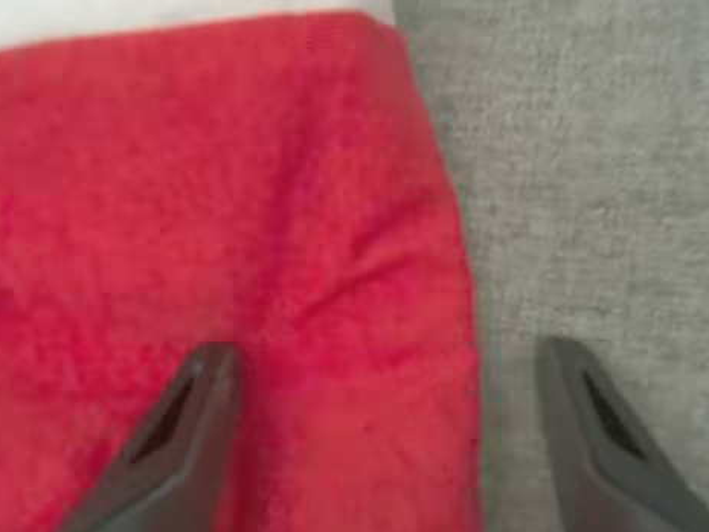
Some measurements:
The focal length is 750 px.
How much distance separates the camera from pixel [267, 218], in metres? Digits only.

0.107

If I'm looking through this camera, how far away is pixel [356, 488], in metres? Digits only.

0.097

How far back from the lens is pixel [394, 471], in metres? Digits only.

0.096

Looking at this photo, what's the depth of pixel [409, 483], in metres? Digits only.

0.095

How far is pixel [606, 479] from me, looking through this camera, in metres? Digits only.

0.078

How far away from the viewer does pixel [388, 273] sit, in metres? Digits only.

0.104

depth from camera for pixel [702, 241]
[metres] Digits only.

0.093

